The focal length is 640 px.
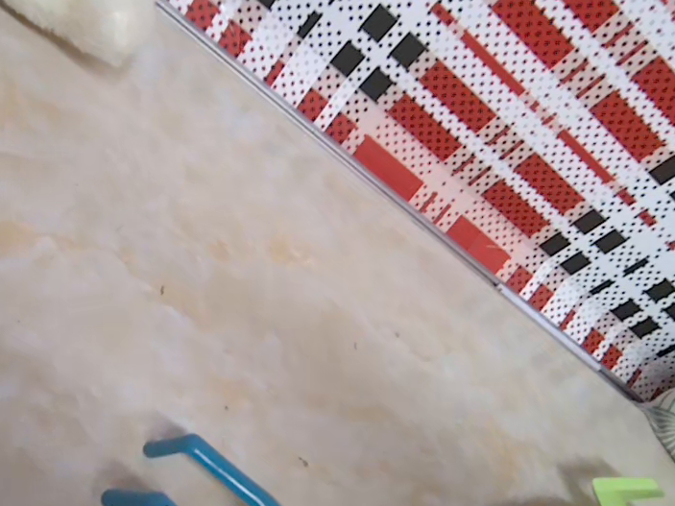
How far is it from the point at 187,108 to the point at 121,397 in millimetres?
201

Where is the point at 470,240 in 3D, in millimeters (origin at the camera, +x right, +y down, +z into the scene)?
(117, -6, 633)

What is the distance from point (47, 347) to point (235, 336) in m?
0.10

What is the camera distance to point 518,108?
55.9 centimetres

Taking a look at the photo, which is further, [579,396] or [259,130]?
[579,396]

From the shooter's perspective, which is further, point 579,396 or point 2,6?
point 579,396

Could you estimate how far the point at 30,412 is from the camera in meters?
0.21

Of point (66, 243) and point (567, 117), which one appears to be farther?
point (567, 117)

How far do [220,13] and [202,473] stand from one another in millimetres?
363

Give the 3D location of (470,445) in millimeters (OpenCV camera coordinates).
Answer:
(79, 112, 405)

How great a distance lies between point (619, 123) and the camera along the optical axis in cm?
56.5

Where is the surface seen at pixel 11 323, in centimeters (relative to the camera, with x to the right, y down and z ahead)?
(-12.2, 2.4, 22.5)

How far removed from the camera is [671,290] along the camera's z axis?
66.6 centimetres

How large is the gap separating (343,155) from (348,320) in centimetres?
20.0

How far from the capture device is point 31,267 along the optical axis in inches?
9.71

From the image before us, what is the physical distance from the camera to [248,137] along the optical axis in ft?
1.39

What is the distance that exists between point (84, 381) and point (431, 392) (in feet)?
0.77

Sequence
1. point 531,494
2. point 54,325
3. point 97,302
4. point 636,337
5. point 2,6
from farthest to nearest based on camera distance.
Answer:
point 636,337
point 531,494
point 2,6
point 97,302
point 54,325

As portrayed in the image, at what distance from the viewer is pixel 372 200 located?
50.0cm

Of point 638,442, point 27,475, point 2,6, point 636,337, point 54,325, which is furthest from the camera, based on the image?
point 636,337

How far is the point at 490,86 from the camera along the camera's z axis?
547 millimetres

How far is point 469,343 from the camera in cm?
48.0

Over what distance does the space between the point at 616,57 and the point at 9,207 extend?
0.45 metres
